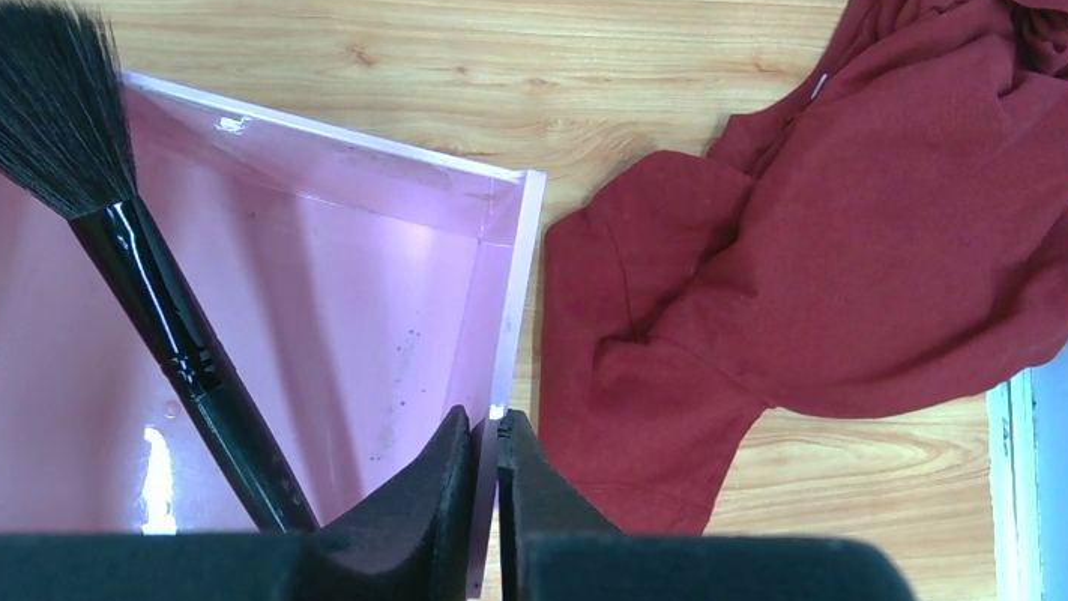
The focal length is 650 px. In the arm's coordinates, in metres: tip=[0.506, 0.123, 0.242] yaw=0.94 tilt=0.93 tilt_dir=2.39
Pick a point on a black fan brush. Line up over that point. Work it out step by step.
Black fan brush: pixel (17, 80)
Where the gripper would land: (446, 395)
Gap right in the image ≈ -0.089 m
Gap up in the image ≈ 0.065 m
Image right, in the arm's axes = (cos(yaw), sin(yaw)) = (cos(0.94), sin(0.94)) = (0.590, 0.808)
Image up, in the arm's axes = (-sin(yaw), cos(yaw)) = (-0.808, 0.590)
Move = gap right × image right + gap up × image up = -0.089 × (0.590, 0.808) + 0.065 × (-0.808, 0.590) = (-0.105, -0.034) m
New position = tip + move = (0.506, 0.123) + (-0.105, -0.034) = (0.401, 0.089) m
Length of the move = √((-0.105)² + (-0.034)²) = 0.110 m
Lined up already (within 0.02 m)? 0.110 ≥ 0.02, so no
